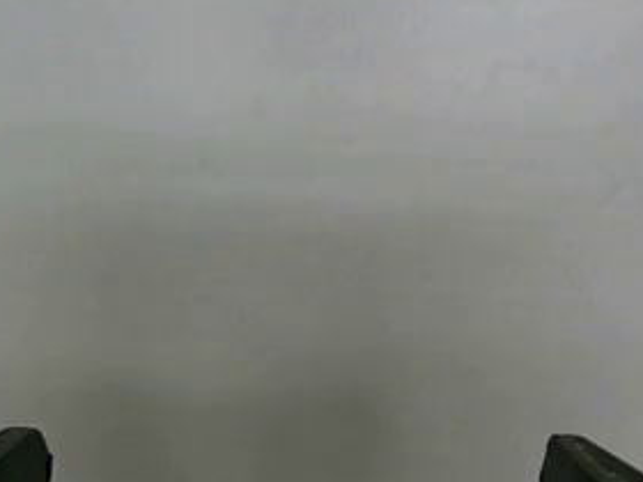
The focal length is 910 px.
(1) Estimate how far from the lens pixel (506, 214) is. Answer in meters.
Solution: 0.213 meters
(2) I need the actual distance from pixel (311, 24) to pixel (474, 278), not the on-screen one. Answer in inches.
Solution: 2.7 inches
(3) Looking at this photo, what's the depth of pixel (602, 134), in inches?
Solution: 8.2 inches
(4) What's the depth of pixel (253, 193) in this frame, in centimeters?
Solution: 21.2 centimeters
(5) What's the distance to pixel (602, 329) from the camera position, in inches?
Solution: 8.7 inches
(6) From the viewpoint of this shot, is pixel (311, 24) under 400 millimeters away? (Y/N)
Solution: Y
